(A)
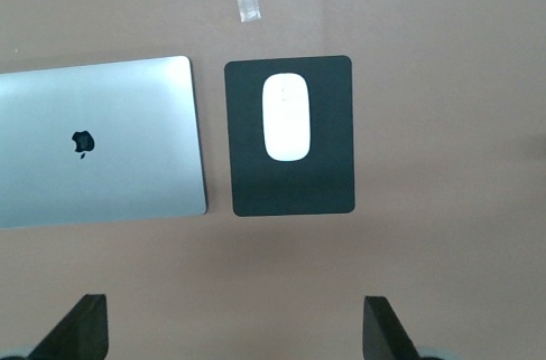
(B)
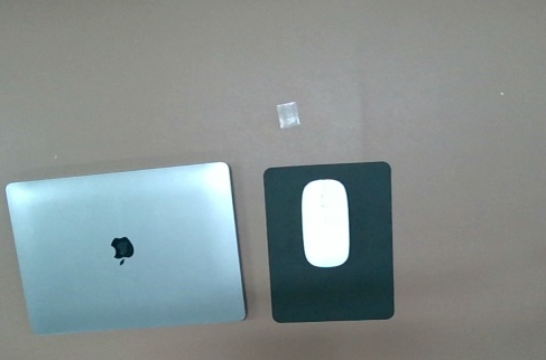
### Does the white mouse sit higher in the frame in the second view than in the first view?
No.

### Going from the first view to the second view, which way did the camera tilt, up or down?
Up.

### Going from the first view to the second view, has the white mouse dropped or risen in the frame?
Dropped.

